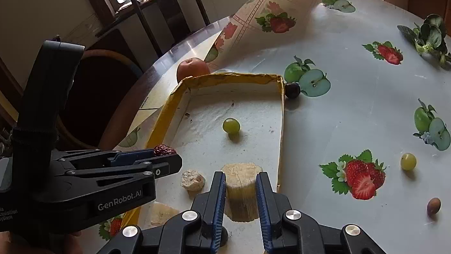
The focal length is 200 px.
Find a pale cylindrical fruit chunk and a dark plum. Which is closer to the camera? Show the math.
Pale cylindrical fruit chunk: at (241, 188), depth ≈ 11.4 cm
Dark plum: at (292, 91), depth ≈ 31.5 cm
Depths: 11.4 < 31.5
Closer: pale cylindrical fruit chunk
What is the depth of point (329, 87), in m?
0.313
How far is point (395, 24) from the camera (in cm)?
31.9
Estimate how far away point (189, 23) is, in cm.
113.5
